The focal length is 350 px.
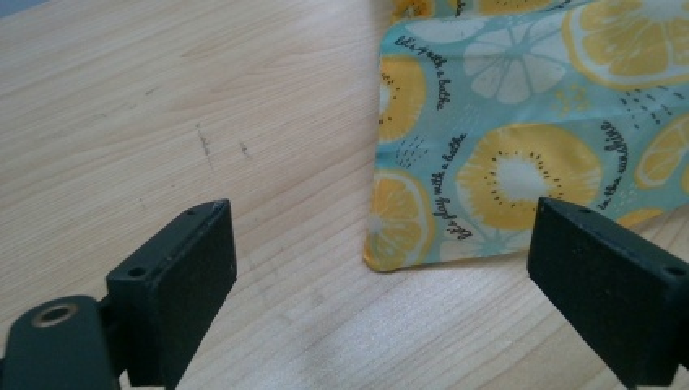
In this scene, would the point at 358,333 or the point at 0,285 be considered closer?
the point at 358,333

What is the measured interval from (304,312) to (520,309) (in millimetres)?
89

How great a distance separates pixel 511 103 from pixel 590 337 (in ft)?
0.32

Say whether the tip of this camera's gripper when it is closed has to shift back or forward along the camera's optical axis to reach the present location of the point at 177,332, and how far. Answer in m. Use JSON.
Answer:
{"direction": "back", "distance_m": 0.044}

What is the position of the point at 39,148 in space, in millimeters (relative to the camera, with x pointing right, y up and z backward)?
(-201, 31, -231)

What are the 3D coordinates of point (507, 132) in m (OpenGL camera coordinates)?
(0.066, 0.025, -0.142)

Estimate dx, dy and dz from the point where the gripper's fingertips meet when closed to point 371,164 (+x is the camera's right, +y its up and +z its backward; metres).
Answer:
(0.005, 0.024, -0.077)

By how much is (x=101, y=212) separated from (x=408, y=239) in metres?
0.17

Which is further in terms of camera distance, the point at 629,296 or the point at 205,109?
the point at 205,109

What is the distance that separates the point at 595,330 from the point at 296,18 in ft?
0.91

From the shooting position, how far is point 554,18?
13.8 centimetres

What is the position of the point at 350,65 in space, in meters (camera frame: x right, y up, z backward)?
(0.004, 0.087, -0.237)

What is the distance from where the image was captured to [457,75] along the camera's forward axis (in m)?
0.15

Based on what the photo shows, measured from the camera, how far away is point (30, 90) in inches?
10.52

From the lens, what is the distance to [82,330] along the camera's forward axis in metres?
0.06

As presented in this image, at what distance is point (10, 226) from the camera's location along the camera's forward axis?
0.650 ft

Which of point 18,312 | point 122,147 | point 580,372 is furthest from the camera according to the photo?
point 122,147

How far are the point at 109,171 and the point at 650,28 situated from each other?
0.877ft

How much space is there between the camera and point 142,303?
6.1 cm

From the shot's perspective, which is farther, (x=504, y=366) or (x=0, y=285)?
(x=0, y=285)

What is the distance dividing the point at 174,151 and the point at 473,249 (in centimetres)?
17.8

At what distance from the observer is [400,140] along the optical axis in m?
0.16

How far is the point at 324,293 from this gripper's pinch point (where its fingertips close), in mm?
58

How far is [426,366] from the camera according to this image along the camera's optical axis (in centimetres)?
13.5

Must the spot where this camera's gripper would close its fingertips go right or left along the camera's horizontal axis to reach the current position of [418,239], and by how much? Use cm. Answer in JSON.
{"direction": "right", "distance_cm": 2.2}

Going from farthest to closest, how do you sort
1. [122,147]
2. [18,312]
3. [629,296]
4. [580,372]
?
[122,147]
[18,312]
[580,372]
[629,296]

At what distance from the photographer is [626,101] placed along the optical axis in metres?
0.13
